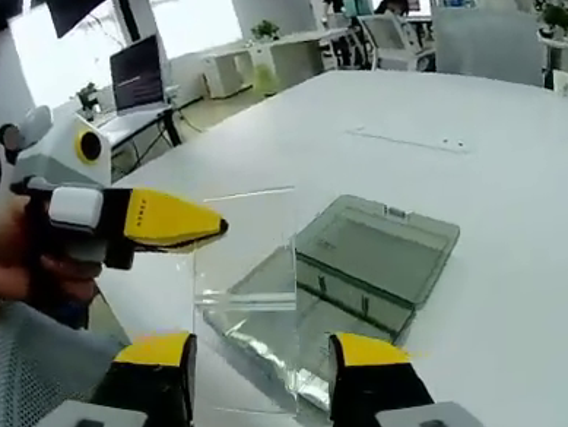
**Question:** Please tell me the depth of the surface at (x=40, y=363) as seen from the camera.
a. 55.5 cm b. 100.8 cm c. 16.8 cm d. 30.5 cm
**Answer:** c

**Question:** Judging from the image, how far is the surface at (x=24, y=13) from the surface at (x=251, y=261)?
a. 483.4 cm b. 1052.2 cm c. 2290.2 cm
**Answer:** a

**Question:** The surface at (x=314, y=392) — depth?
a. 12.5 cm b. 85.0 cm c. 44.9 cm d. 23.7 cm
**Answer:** d

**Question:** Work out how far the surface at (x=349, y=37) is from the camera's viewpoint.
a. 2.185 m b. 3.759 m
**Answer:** b

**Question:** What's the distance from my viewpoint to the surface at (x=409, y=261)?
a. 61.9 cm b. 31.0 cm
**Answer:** b

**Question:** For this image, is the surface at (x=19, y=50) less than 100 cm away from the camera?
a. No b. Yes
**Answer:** a

